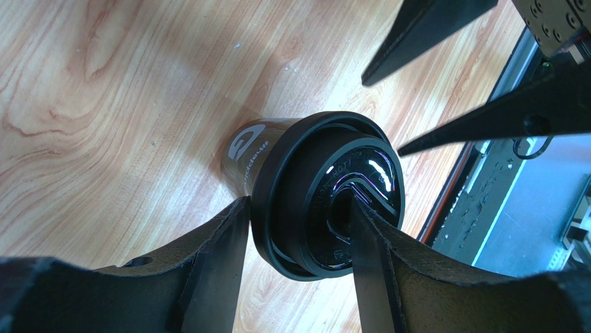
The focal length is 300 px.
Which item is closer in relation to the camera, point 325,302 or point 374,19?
point 374,19

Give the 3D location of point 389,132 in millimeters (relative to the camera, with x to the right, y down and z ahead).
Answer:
(89, -36, 297)

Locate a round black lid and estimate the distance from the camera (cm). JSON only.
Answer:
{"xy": [326, 194], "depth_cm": 12.9}

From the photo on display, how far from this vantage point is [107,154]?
176 mm

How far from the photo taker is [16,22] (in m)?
0.14

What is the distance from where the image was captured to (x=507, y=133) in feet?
0.37

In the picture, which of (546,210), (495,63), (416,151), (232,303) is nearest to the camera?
(232,303)

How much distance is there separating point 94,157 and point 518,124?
0.21 m

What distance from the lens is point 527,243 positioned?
0.56 m

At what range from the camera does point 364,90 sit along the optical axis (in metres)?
0.27

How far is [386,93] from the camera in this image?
0.926ft

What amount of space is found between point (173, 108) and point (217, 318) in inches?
5.48

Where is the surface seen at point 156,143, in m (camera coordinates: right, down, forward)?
(-0.090, -0.016, 0.188)

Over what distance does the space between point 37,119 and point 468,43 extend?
0.39 metres

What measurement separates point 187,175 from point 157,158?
0.071 feet

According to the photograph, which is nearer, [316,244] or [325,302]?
[316,244]

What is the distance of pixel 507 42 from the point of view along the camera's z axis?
1.215 ft

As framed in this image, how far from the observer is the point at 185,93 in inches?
7.48
